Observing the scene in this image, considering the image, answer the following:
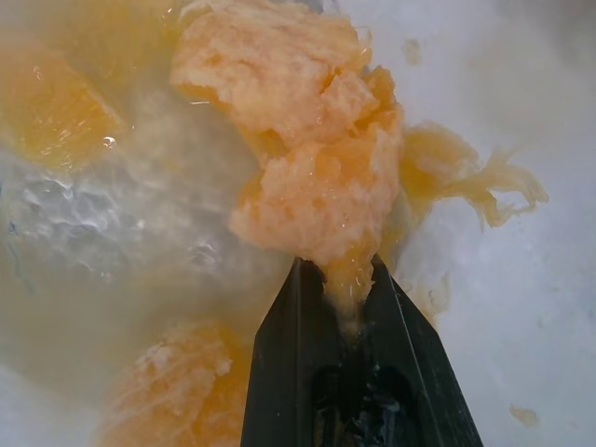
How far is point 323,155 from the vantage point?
0.226ft

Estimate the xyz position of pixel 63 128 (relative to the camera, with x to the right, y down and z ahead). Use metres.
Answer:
(-0.057, -0.024, 0.090)

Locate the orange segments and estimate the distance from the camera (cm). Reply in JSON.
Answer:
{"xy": [317, 158], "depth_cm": 6.9}

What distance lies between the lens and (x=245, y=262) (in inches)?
3.78

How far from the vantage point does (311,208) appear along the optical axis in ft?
0.230

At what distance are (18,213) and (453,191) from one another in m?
0.117

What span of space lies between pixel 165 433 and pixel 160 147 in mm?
77

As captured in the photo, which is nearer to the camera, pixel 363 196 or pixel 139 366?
pixel 363 196

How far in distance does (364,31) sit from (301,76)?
0.029 meters

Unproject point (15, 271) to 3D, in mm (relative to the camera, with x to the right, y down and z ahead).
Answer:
(-74, 13, 96)

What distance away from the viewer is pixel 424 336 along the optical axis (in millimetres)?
67

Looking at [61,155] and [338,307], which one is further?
[61,155]

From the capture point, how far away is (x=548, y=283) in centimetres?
11.3

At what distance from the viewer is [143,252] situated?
0.104m

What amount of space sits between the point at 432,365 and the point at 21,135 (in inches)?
4.16

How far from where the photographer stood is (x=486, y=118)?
101 millimetres

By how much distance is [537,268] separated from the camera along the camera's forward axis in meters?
0.112
